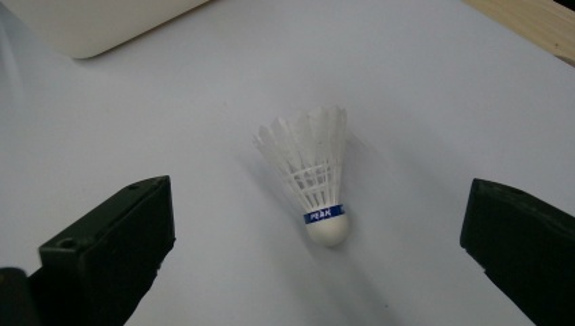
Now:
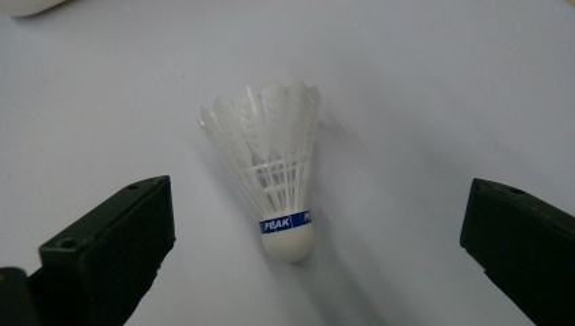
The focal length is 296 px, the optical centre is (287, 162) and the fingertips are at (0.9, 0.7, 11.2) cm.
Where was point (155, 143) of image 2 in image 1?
[207, 158]
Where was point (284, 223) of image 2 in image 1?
[326, 213]
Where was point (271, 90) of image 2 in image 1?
[316, 112]
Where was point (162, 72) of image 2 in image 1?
[207, 101]
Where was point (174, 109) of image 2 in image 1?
[221, 130]
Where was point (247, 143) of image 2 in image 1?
[297, 152]
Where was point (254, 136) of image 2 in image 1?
[303, 146]
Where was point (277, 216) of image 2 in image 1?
[320, 208]
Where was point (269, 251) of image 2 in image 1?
[312, 238]
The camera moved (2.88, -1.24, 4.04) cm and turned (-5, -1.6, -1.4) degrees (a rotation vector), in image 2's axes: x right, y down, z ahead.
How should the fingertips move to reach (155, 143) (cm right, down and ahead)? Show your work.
In image 1: (207, 158)
Lens distortion: small
With the camera's turn undone = (207, 158) rotated by (5, 1.6, 1.4) degrees = (216, 130)
Disparity in x = 216 − 155 = 61 px
Pixels from centre = 216 − 287 = -71 px
Depth = (focal length × move right − pixels from centre × move ahead) / disparity = (296 × 2.88 − (-71) × 4.04) / 61 = (852.48 − (-286.84)) / 61 = 1139.32 / 61 = 18.7 cm
Right of the camera = (x − centre x) × depth / focal length = (155 − 287) × 18.7 / 296 = -8.3 cm
Down from the camera = (y − centre y) × depth / focal length = (143 − 162) × 18.7 / 296 = -1.2 cm
Offset = (right, down, depth) − fingertips = (-8.3, -1.2, 18.7) − (0.9, 0.7, 11.2) = (-9.2, -1.9, 7.5) cm
Would closing now pinch that exact spot? no
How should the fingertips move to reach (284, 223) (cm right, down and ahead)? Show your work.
In image 1: (326, 213)
Lens distortion: small
With the camera's turn undone = (326, 213) rotated by (5, 1.6, 1.4) degrees = (333, 188)
Disparity in x = 333 − 284 = 49 px
Pixels from centre = 333 − 287 = 46 px
Depth = (focal length × move right − pixels from centre × move ahead) / disparity = (296 × 2.88 − 46 × 4.04) / 49 = (852.48 − 185.84) / 49 = 666.64 / 49 = 13.6 cm
Right of the camera = (x − centre x) × depth / focal length = (284 − 287) × 13.6 / 296 = -0.1 cm
Down from the camera = (y − centre y) × depth / focal length = (223 − 162) × 13.6 / 296 = 2.8 cm
Offset = (right, down, depth) − fingertips = (-0.1, 2.8, 13.6) − (0.9, 0.7, 11.2) = (-1.0, 2.1, 2.4) cm
Would closing now pinch that exact spot? no
